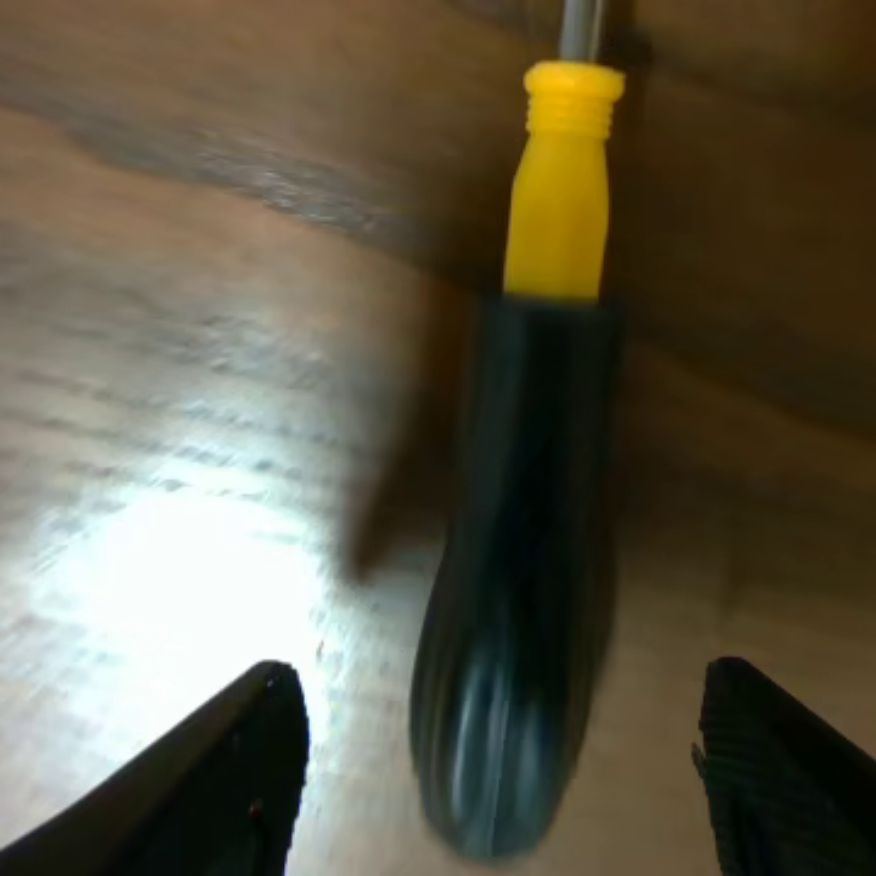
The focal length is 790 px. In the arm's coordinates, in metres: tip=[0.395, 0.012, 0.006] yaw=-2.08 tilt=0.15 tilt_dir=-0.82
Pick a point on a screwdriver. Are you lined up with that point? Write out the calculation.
Screwdriver: at (509, 653)
Spot straight below the gripper: (487, 724)
Offset right in the picture ≈ 0.003 m
Offset up in the picture ≈ 0.010 m
Picture right, in the arm's axes = (cos(yaw), sin(yaw)) = (cos(-2.08), sin(-2.08)) = (-0.487, -0.873)
Picture up, in the arm's axes = (-sin(yaw), cos(yaw)) = (0.873, -0.487)
Move = offset right × picture right + offset up × picture up = 0.003 × (-0.487, -0.873) + 0.010 × (0.873, -0.487) = (0.007, -0.007) m
Goal = tip + move = (0.395, 0.012) + (0.007, -0.007) = (0.402, 0.005) m
Distance to move = √(0.007² + (-0.007)²) = 0.010 m
Lined up (within 0.02 m)? 0.010 < 0.02, so yes
